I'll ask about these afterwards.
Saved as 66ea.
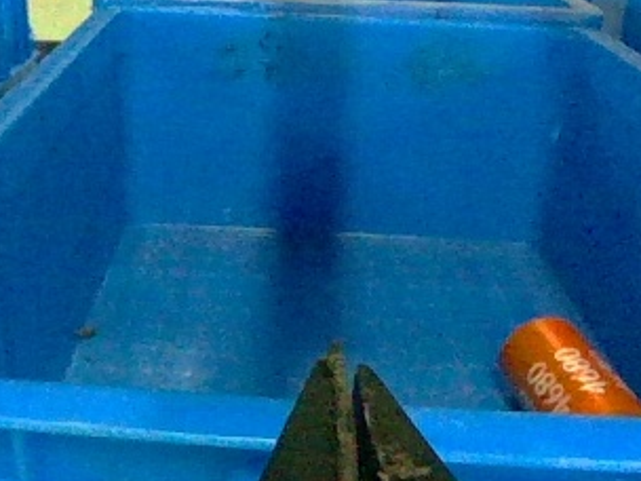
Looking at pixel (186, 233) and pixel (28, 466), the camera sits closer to pixel (28, 466).
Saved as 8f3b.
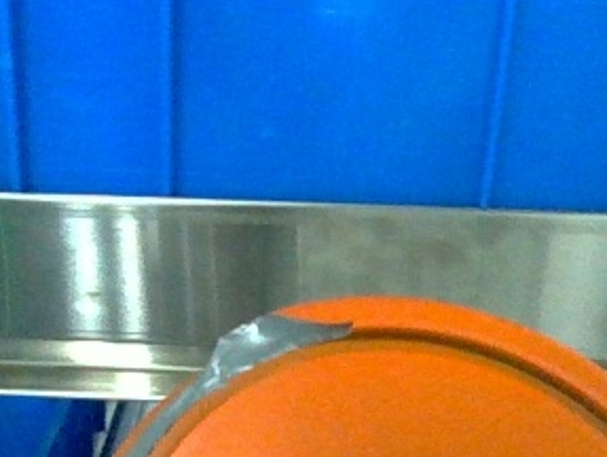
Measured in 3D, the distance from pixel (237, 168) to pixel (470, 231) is 10 centimetres.
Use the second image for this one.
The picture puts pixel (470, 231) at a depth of 36 centimetres.
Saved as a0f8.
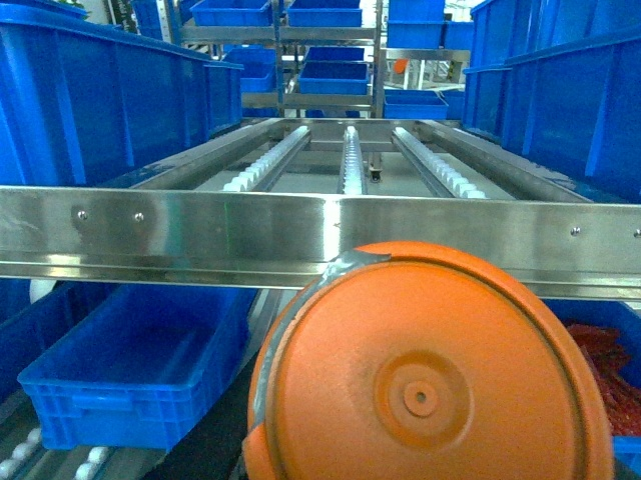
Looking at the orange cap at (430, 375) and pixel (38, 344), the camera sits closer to the orange cap at (430, 375).
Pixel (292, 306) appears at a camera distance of 8 centimetres.
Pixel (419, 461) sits 7 centimetres from the camera.
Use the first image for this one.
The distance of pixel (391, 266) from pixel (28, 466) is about 41 centimetres.
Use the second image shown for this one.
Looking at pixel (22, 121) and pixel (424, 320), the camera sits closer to pixel (424, 320).
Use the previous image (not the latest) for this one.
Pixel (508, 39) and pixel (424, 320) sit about 29 centimetres from each other.
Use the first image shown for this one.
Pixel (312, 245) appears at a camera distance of 58 centimetres.
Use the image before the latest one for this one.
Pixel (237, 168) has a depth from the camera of 36 centimetres.
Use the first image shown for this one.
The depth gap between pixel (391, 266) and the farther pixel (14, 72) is 33 centimetres.
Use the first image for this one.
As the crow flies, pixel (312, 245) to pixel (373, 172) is 7 centimetres.
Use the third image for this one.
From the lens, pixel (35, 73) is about 36 centimetres away.
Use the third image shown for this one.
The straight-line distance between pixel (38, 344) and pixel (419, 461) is 114 centimetres.
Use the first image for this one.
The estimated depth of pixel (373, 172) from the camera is 59 centimetres.
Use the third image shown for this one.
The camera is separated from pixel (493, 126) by 91 centimetres.
